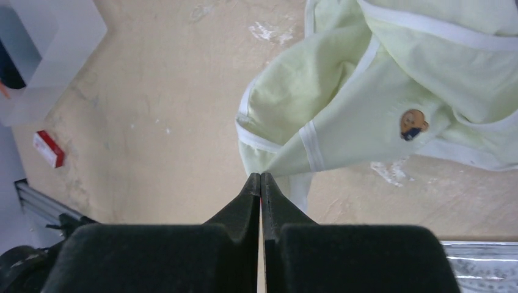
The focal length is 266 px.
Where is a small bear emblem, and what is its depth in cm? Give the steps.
Position in the image: (414, 123)
Edge pixels: (401, 131), (424, 115)
Apparent span = sqrt((424 - 401)^2 + (131 - 115)^2) = 28 px
Physical span ≈ 1.9 cm
Distance from the camera = focal length * physical span / apparent span = 266 * 1.9 / 28 = 18.1 cm
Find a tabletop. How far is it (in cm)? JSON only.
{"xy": [153, 122], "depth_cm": 35.9}
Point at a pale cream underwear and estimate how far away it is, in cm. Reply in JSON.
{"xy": [373, 79], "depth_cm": 17.4}
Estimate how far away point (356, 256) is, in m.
0.032
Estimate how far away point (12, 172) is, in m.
0.642
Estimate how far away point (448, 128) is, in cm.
19.1
